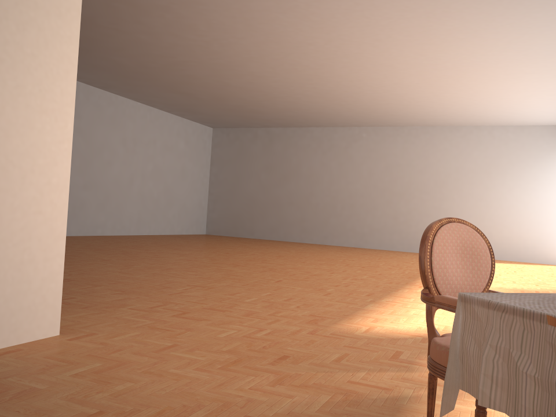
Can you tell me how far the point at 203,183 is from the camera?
19.0 m

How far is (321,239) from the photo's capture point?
17.4 metres

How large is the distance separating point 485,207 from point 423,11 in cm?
929

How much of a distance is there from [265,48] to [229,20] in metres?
1.39

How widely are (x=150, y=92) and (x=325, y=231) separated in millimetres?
7225

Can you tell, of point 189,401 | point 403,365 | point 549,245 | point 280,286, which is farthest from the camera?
point 549,245

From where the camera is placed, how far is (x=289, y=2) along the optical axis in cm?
751

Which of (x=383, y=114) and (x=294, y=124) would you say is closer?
(x=383, y=114)

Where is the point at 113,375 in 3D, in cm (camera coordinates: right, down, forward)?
(-86, 87, 267)

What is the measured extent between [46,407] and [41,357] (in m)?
0.77

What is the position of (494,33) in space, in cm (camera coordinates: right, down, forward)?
(343, -278, 814)

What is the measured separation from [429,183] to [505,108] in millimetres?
3648

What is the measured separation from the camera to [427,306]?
2199 millimetres

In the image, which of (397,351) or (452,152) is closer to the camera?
(397,351)

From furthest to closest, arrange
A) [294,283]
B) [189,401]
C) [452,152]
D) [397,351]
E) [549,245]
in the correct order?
[452,152]
[549,245]
[294,283]
[397,351]
[189,401]

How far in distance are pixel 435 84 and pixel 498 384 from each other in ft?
35.2

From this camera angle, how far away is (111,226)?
580 inches

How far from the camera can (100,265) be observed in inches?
292

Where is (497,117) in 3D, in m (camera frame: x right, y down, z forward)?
(6.10, -2.52, 14.25)

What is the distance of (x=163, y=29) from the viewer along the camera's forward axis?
9.05 meters

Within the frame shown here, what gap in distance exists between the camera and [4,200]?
3.00 m

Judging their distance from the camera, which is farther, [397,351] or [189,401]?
[397,351]

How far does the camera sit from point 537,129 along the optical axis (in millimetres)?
14870
